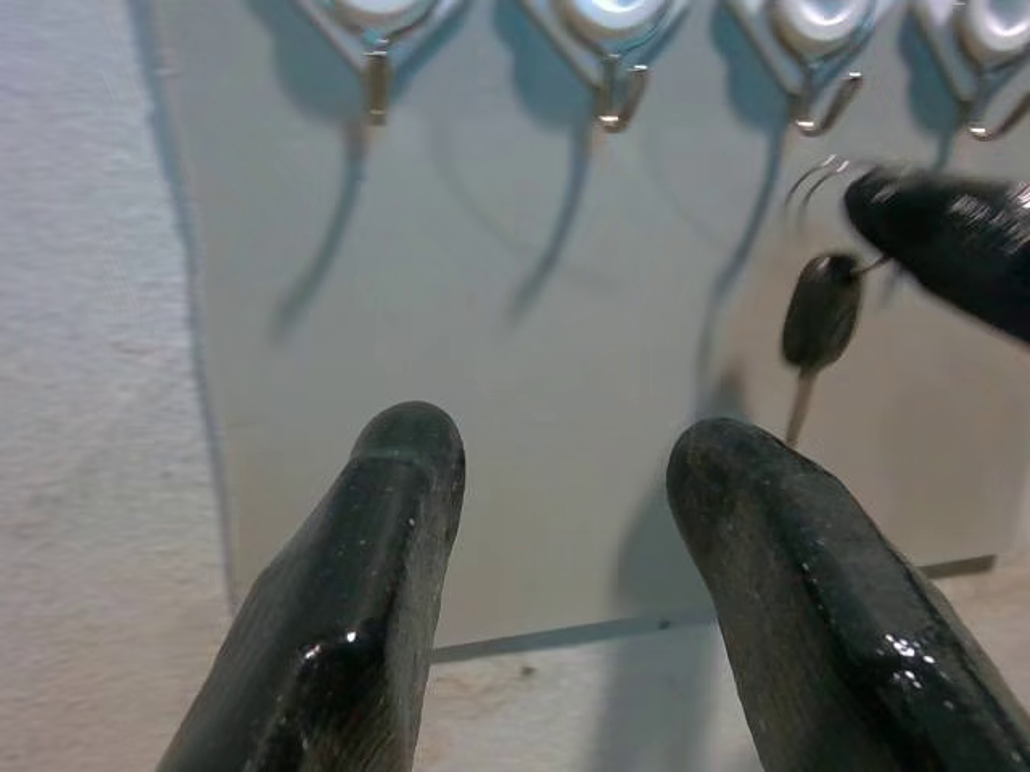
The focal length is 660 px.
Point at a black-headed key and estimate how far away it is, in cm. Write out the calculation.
Position in the image: (821, 312)
Endpoints: (780, 337), (842, 354)
Span in pixels = √((842 − 780)² + (354 − 337)²) = 64 px
True span ≈ 1.8 cm
Distance from the camera = focal length × true span ÷ span in pixels = 660 × 1.8 ÷ 64 = 18.6 cm
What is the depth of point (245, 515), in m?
0.200
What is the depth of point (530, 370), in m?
0.206
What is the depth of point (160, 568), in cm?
19.9
